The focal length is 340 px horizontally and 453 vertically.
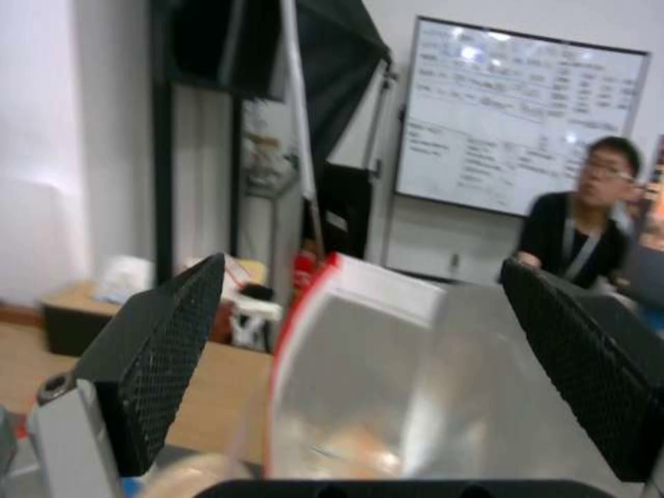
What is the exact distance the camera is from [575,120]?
2232 mm

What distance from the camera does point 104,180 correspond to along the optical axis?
756mm

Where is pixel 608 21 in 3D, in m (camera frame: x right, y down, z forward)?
(1.784, -1.107, 2.154)

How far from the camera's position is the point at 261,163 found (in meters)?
1.773

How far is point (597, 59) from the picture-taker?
7.039ft

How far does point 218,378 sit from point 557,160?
8.238ft

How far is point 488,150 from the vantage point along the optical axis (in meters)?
2.326

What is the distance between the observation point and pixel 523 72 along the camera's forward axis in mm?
2199

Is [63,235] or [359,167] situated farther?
[359,167]

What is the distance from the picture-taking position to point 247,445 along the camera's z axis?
0.531 m

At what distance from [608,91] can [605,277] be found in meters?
1.246

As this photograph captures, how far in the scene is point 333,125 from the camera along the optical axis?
121.8cm

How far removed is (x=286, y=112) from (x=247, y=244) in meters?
1.054

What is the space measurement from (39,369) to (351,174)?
2147 millimetres

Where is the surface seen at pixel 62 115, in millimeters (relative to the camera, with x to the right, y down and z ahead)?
(-535, -197, 657)

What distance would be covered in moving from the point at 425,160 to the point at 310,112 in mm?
1427

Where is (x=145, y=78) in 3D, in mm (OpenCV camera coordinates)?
(-466, -318, 828)

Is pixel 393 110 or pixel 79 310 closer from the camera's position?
pixel 79 310

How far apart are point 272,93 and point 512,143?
1.789 m

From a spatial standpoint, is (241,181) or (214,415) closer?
(214,415)

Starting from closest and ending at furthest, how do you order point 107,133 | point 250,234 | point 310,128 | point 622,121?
1. point 107,133
2. point 310,128
3. point 250,234
4. point 622,121

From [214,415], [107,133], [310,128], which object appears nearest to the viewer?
[214,415]

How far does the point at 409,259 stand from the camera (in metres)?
2.709
